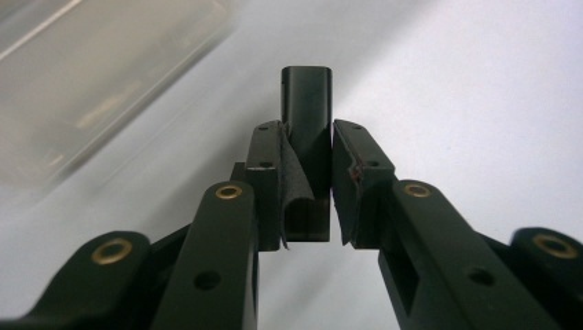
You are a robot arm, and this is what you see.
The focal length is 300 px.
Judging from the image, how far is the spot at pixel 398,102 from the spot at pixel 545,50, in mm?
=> Close to 107 mm.
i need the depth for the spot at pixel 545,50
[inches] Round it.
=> About 7 in.
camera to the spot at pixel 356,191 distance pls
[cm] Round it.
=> It's 8 cm away.
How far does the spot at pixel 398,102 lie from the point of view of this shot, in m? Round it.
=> Estimated at 0.16 m.
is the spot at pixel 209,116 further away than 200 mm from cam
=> no
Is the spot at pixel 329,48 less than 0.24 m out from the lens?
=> yes
